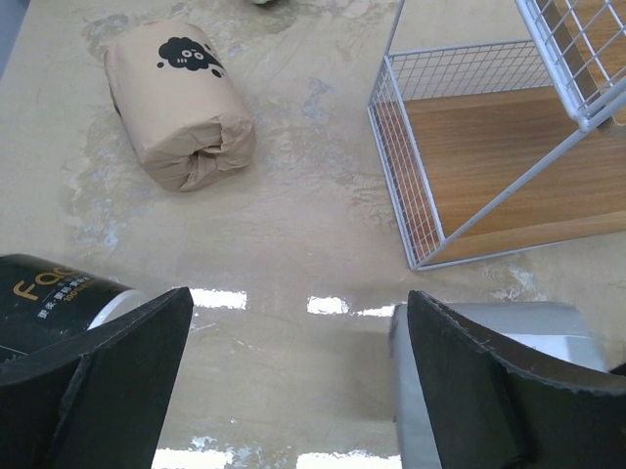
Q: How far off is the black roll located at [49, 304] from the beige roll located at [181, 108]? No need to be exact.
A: around 17 centimeters
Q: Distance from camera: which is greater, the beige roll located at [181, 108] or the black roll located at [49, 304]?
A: the beige roll
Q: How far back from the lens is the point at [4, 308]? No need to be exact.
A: around 25 centimeters
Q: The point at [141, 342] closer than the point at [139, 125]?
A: yes
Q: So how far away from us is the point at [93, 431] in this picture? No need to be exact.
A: around 8 centimeters
